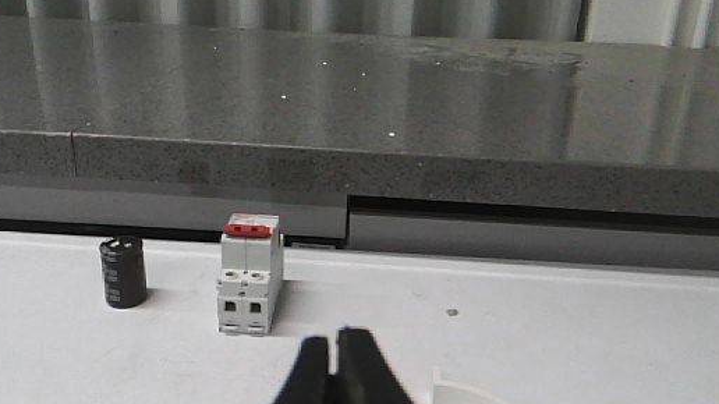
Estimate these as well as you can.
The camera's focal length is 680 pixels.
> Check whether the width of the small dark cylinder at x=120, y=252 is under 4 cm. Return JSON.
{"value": true}
